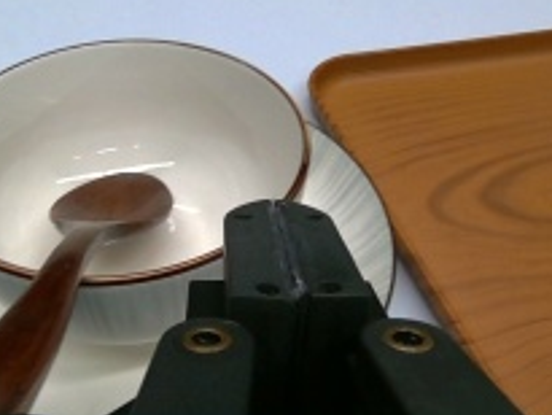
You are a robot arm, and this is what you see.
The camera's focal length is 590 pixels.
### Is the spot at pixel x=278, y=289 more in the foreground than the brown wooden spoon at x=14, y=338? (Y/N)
Y.

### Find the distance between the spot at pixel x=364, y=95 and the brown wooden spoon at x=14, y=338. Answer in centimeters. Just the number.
25.7

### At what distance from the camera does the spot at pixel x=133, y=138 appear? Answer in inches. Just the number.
8.7

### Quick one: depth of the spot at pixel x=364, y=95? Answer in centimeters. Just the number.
33.0

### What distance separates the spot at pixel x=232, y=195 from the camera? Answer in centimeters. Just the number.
21.7

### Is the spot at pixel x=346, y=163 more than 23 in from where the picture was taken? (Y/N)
N.

